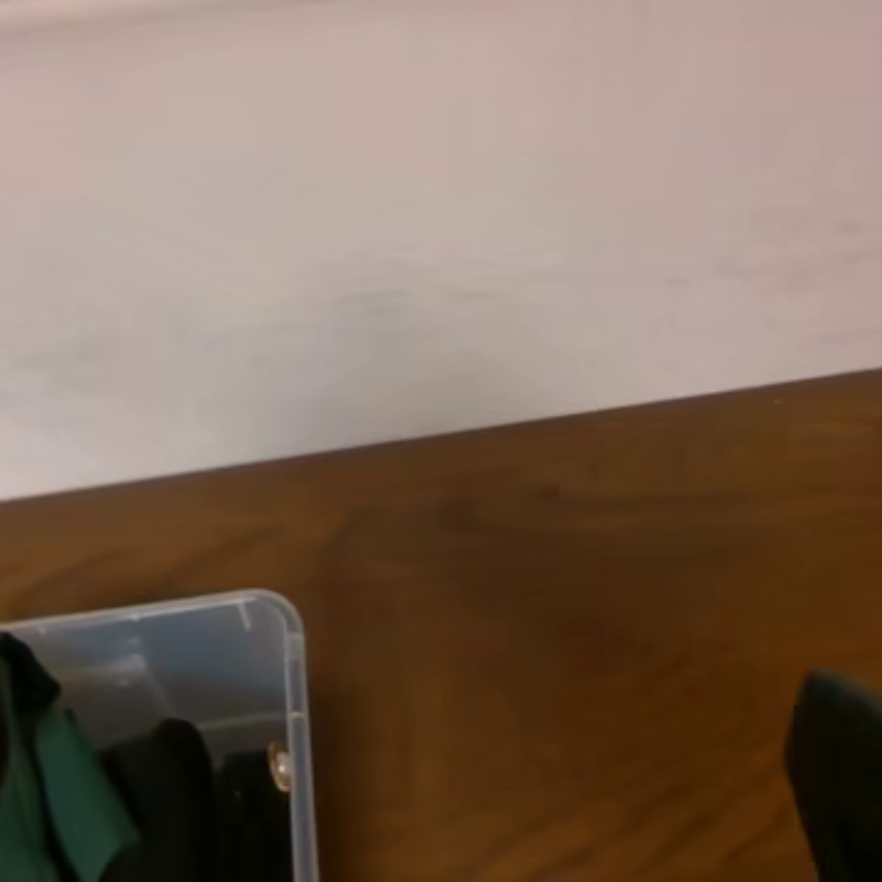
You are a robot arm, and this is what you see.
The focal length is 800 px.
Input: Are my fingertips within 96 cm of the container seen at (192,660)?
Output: yes
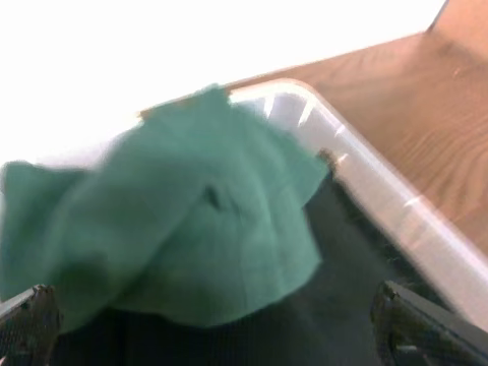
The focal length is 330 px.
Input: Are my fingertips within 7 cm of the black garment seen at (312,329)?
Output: no
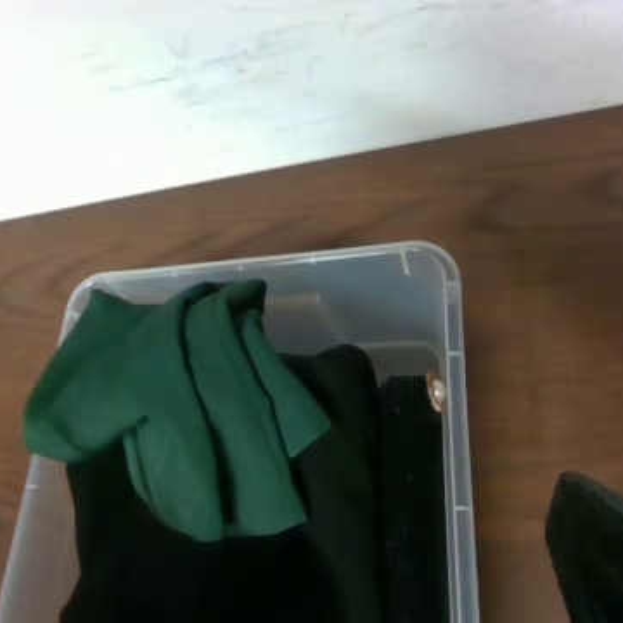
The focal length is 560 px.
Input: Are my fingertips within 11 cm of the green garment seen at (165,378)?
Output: no
